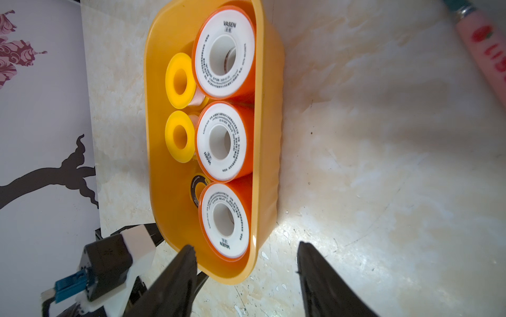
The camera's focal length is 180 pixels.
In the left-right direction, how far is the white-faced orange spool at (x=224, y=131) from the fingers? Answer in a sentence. The lateral move that lines the hand up with the white-faced orange spool at (x=224, y=131) is 2.5 cm to the left.
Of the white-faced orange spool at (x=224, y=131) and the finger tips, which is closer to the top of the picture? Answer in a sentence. The white-faced orange spool at (x=224, y=131) is nearer the top of the picture than the finger tips.
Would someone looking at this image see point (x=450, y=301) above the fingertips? No.
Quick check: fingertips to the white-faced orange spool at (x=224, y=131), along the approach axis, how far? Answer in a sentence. To be level with the white-faced orange spool at (x=224, y=131), the gripper must still advance 10.6 cm.
